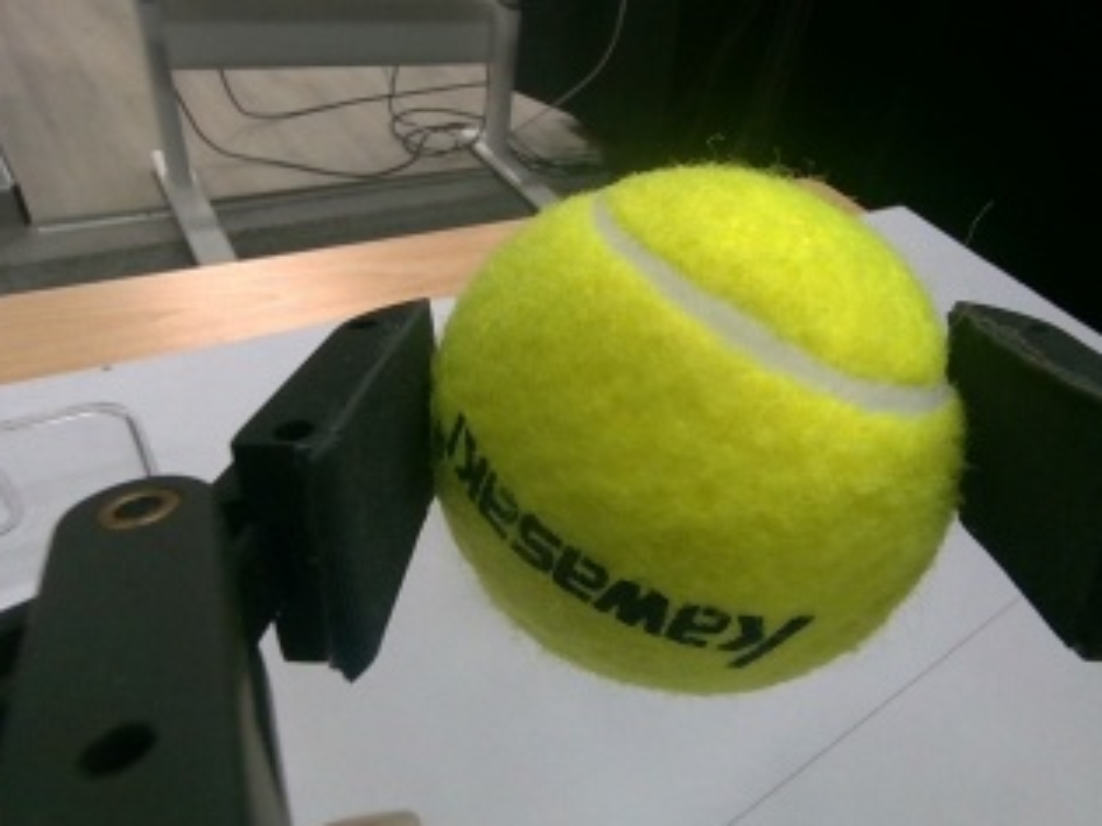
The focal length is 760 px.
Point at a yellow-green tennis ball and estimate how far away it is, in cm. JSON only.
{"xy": [697, 425], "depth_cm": 8.1}
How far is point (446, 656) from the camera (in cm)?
27.0
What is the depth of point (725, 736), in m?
0.269
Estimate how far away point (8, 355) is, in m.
0.360
